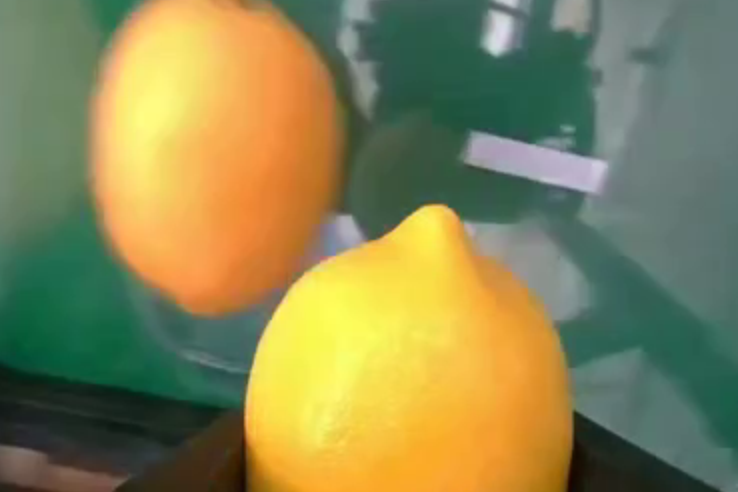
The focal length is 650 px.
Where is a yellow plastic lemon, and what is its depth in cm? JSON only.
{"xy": [409, 401], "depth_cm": 7.9}
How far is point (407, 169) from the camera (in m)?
0.179
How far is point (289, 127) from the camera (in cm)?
13.5
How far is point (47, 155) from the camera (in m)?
0.193
